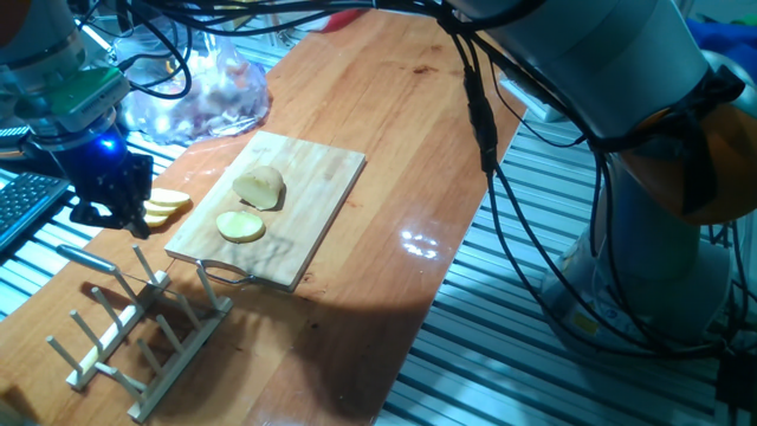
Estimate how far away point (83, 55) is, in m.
0.55
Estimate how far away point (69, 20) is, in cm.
52.3
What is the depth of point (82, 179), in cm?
61.2
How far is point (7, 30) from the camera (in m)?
0.48
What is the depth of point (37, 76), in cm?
52.1
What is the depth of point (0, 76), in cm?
50.9
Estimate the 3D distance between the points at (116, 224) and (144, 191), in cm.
5.7
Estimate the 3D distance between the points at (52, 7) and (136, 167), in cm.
23.4
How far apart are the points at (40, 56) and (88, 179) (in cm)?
15.9
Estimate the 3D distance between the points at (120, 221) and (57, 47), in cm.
23.0
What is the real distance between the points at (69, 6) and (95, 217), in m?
0.23
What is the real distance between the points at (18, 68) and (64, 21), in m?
0.06
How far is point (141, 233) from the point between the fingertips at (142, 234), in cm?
1.8
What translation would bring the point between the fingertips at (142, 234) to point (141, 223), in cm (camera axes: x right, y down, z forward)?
0.5, -1.6, -1.5
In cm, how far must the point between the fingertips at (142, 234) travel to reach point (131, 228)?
2.9
